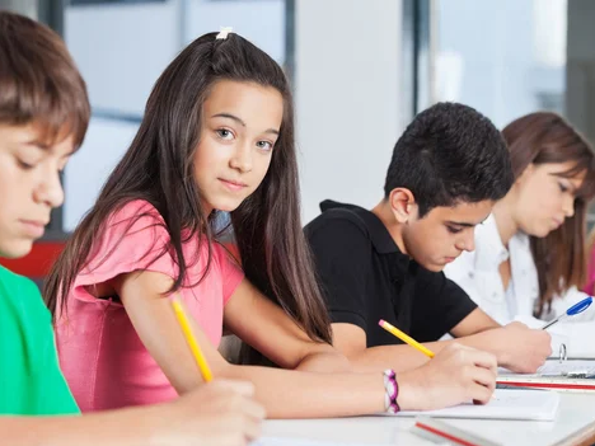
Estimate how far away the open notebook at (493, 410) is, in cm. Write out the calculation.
Endpoints: (384, 415), (549, 421)
True size ≈ 18.6 cm
Apparent size = √((549 - 384)² + (421 - 415)²) = 165 px
Focal length ≈ 1820 px
Depth = focal length × true size / apparent size = 1820 × 18.6 / 165 = 205.2 cm
